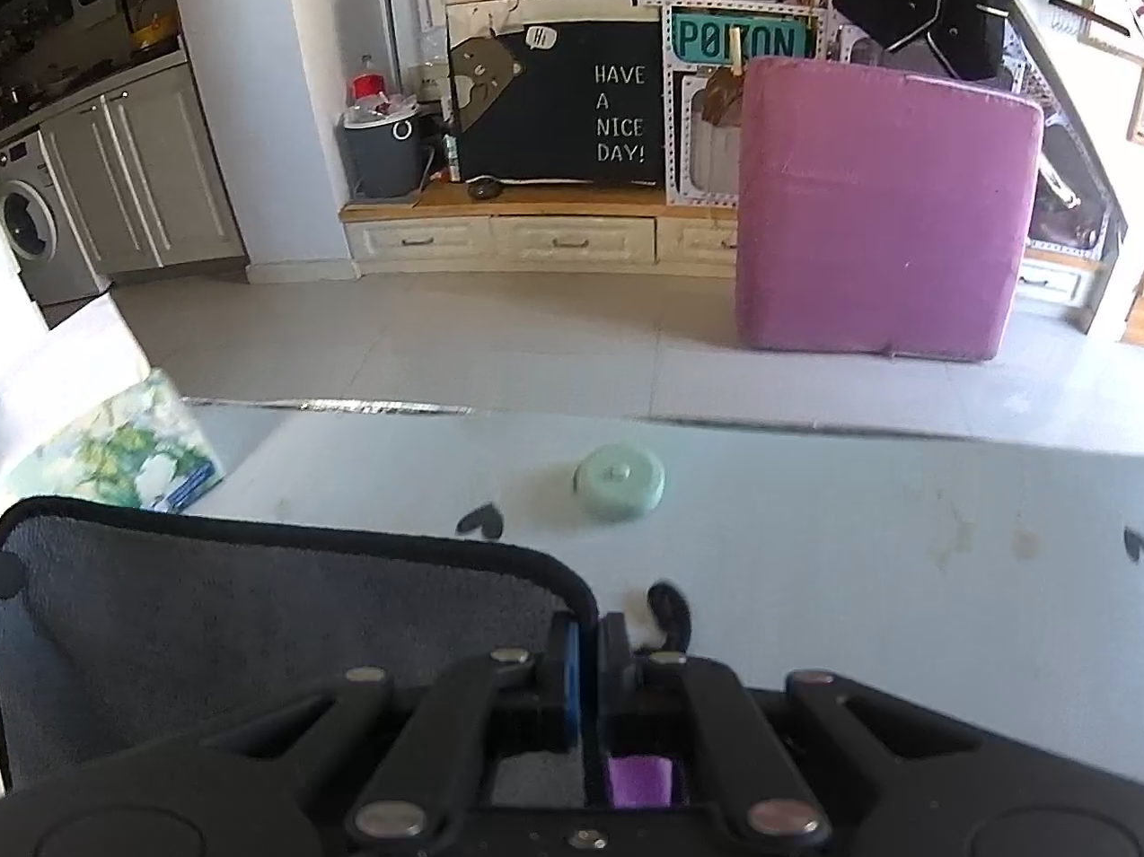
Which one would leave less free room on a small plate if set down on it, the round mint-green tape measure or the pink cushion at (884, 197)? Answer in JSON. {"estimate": "the pink cushion"}
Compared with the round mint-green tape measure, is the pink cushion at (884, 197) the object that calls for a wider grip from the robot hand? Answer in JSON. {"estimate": "yes"}
